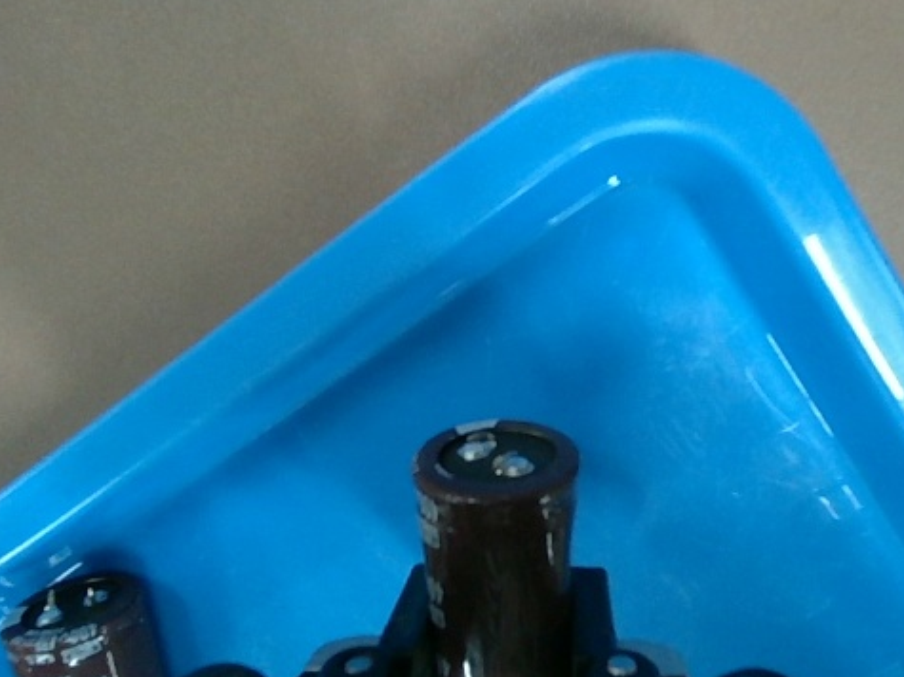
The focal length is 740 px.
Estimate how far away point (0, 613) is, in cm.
18.4
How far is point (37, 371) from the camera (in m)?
0.181
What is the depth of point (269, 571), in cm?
19.1
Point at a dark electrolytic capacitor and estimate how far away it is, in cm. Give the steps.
Location: (495, 480)
Endpoints: (431, 596), (568, 596)
Apparent size = 568 - 431 = 137 px
Actual size ≈ 2.5 cm
Depth = focal length × actual size / apparent size = 740 × 2.5 / 137 = 13.5 cm
